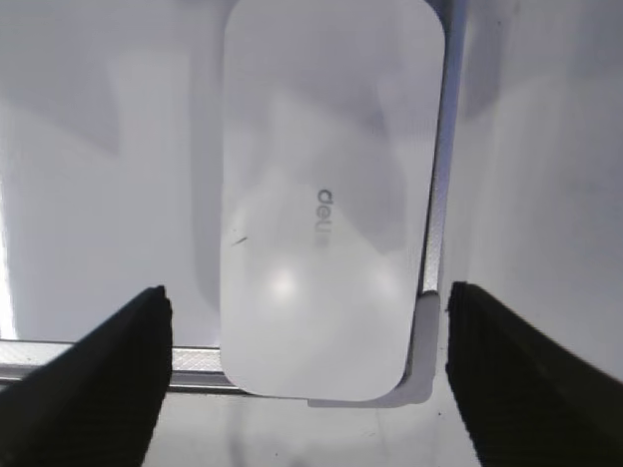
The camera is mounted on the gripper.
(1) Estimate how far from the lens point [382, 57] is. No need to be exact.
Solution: 5 inches
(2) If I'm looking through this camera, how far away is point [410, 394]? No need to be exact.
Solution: 7 inches
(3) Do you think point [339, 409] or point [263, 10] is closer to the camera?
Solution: point [263, 10]
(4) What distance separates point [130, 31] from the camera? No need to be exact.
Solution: 6 inches
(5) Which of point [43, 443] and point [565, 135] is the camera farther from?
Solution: point [565, 135]
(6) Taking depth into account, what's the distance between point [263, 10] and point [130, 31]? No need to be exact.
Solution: 2 inches
